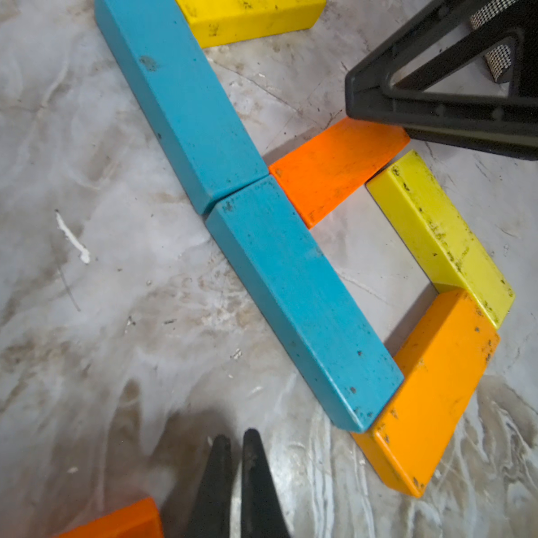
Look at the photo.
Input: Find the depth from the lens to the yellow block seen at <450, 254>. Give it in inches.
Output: 5.6 inches.
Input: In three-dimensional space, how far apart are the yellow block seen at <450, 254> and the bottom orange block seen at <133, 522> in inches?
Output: 6.3 inches.
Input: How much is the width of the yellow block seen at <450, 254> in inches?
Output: 1.2 inches.
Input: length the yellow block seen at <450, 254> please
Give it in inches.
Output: 3.5 inches.
